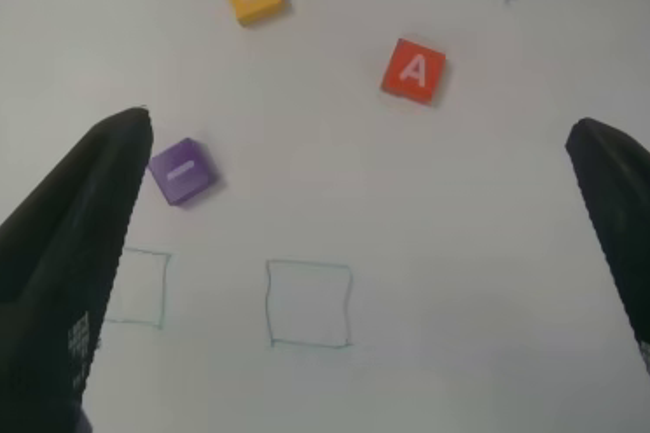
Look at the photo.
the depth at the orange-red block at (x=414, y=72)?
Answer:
333 mm
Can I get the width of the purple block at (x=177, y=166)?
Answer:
30 mm
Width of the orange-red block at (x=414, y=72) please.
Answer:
31 mm
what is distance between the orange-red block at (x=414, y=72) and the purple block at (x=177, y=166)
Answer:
149 mm
